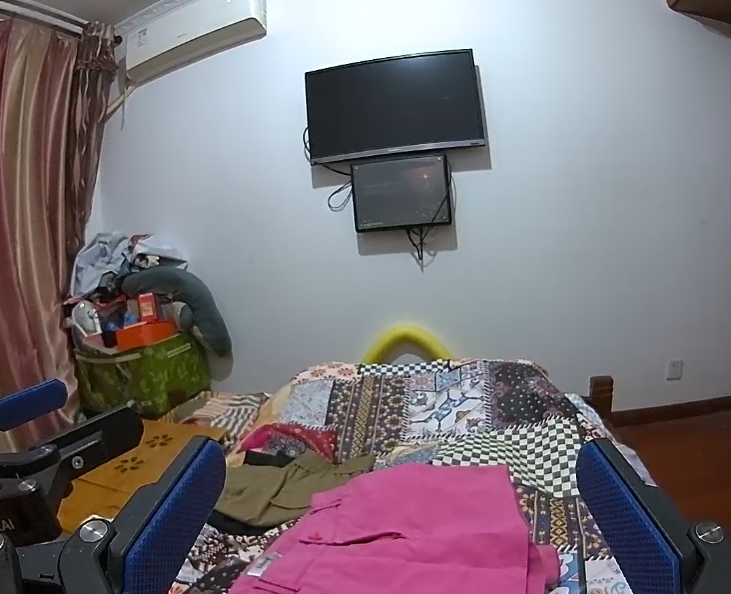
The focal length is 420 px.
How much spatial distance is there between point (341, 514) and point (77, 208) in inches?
86.29

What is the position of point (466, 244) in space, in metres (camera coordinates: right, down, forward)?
(0.412, -0.219, 1.691)

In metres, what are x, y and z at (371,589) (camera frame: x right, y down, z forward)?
(0.001, 0.291, 0.346)

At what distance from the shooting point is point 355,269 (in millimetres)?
1810

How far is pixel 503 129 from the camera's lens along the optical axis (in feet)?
5.20

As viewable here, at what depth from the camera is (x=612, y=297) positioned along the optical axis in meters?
1.58

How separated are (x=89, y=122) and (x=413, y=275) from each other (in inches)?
78.90

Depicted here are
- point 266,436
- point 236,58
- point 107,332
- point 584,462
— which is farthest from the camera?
point 236,58

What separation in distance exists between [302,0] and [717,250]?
2306mm

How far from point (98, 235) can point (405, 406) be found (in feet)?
6.28

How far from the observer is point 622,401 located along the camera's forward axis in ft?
5.35

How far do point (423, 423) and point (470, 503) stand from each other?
36.9 cm

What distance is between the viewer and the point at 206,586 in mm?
402

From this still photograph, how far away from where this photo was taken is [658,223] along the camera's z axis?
1483 mm

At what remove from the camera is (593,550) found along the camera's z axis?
0.41m

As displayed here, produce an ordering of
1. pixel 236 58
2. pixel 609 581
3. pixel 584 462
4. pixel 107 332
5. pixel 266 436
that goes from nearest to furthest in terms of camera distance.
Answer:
pixel 584 462
pixel 609 581
pixel 266 436
pixel 107 332
pixel 236 58

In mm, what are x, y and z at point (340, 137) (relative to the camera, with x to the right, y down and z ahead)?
(-113, -666, 1670)

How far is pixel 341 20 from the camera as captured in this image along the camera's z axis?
5.424 feet

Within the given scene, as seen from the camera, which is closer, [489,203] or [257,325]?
[489,203]

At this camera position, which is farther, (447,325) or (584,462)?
(447,325)

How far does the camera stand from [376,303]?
1810 millimetres

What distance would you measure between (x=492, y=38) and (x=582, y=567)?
1881mm

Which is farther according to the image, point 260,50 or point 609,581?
point 260,50
